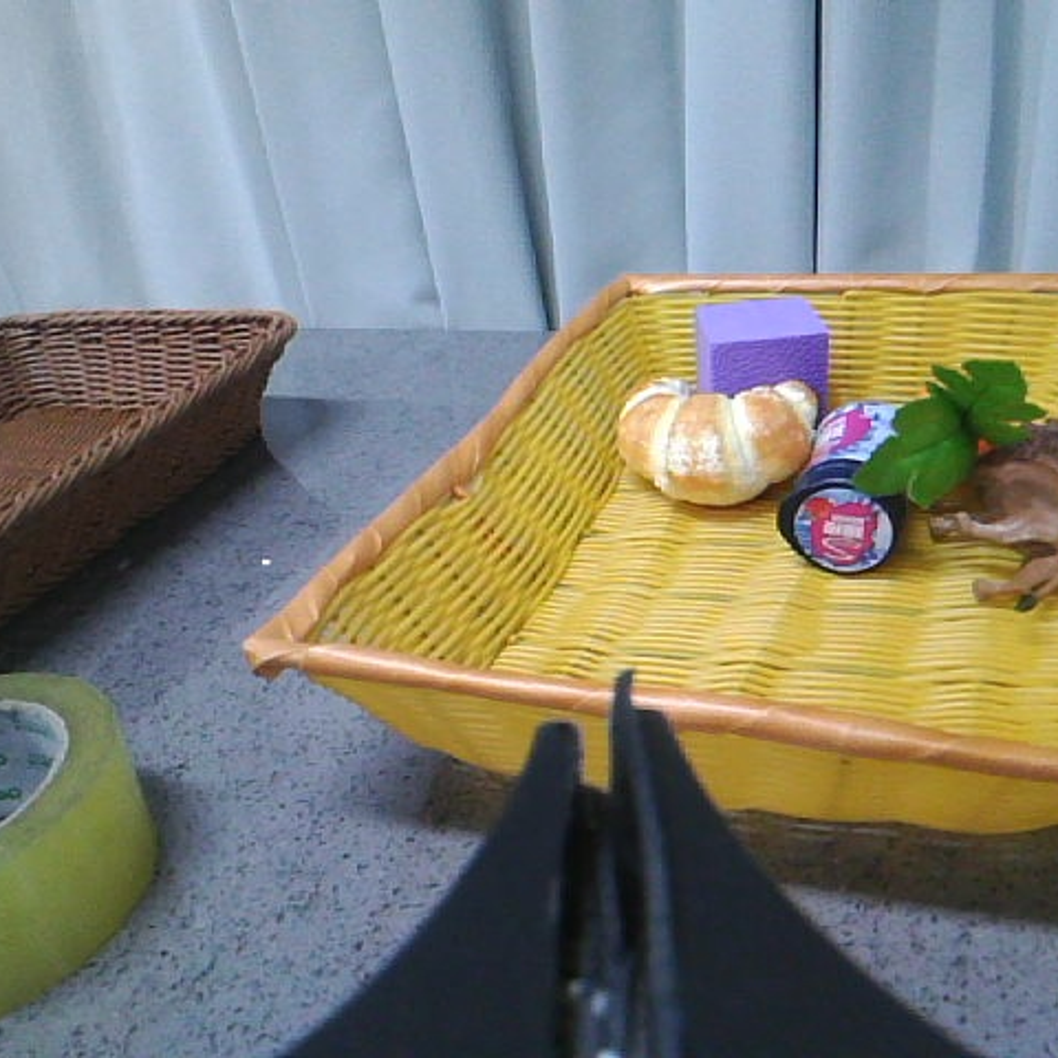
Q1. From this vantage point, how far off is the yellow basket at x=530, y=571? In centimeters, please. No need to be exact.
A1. Roughly 47 centimetres.

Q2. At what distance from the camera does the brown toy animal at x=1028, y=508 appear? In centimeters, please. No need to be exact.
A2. Roughly 44 centimetres.

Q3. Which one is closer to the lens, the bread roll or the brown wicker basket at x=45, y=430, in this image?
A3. The bread roll.

